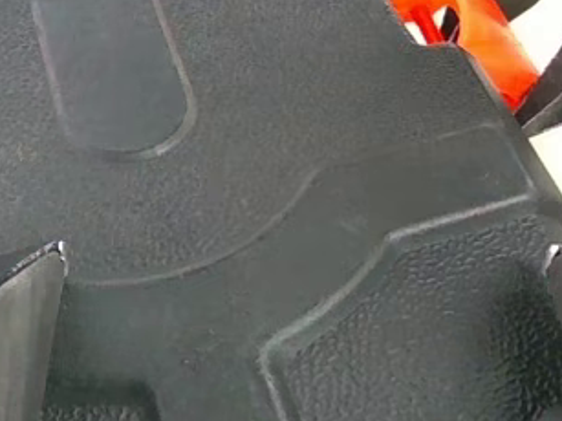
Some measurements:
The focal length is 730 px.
**Question:** In terms of distance from the camera, by what margin does the surface at (270, 41) exceed the surface at (507, 407)? Use a full sentence.
**Answer:** The additional distance from the camera to the surface at (270, 41), beyond the surface at (507, 407), is 3.4 cm.

**Question:** From where this photo was taken, how far away is the surface at (88, 86)? Use a full sentence.
**Answer:** The surface at (88, 86) has a depth from the camera of 12.3 cm.

**Question:** Identify the one closer to the camera: the surface at (64, 266) or the surface at (83, 92). Use a full sentence.
**Answer:** Weighing the surface at (64, 266) against the surface at (83, 92) for camera distance, the nearer is the surface at (64, 266).

**Question:** What is the true 3D distance from the surface at (64, 266) to the surface at (396, 92)? Use a full sentence.
**Answer:** Between the surface at (64, 266) and the surface at (396, 92), the distance is 6.4 cm.

**Question:** Range to the surface at (396, 92)? Tell me briefly.
**Answer:** The camera depth at the surface at (396, 92) is 12.8 cm.

